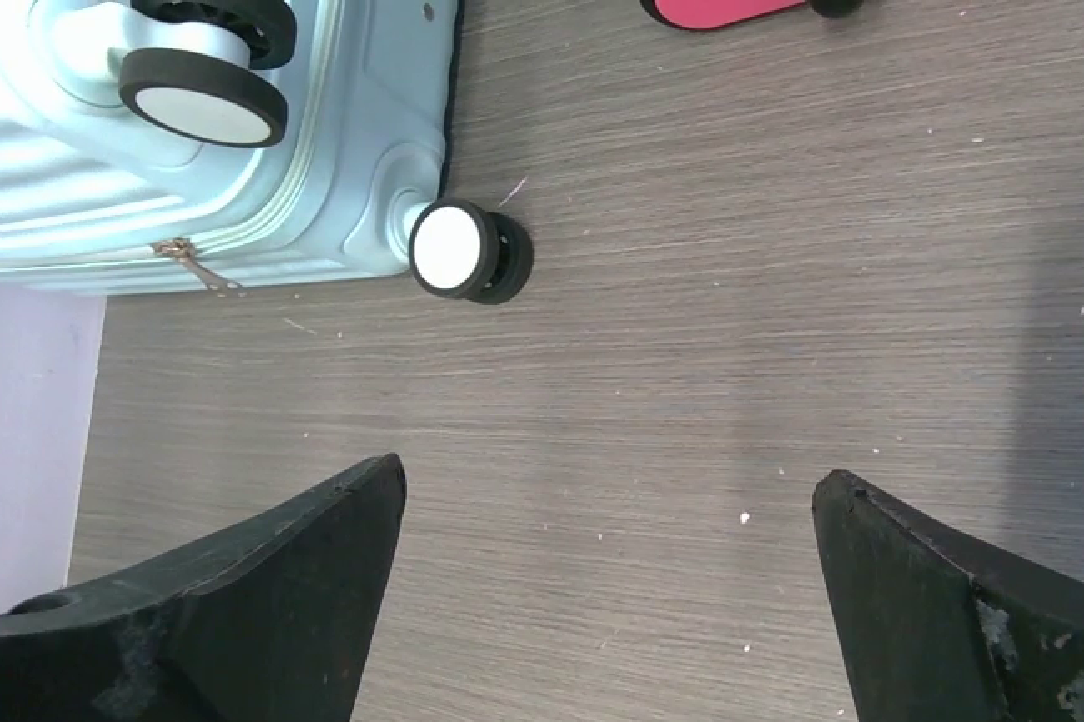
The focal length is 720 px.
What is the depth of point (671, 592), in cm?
36.8
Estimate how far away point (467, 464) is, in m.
0.43
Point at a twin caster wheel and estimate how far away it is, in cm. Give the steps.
Position in the image: (471, 245)
Opposite edges: (411, 240), (530, 264)
Apparent span = √((530 - 411)² + (264 - 240)²) = 121 px
Actual span ≈ 6.8 cm
Depth = focal length · actual span / apparent span = 720 · 6.8 / 121 = 40.5 cm
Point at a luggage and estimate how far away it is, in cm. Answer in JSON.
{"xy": [165, 145], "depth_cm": 30.0}
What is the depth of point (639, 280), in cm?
39.8
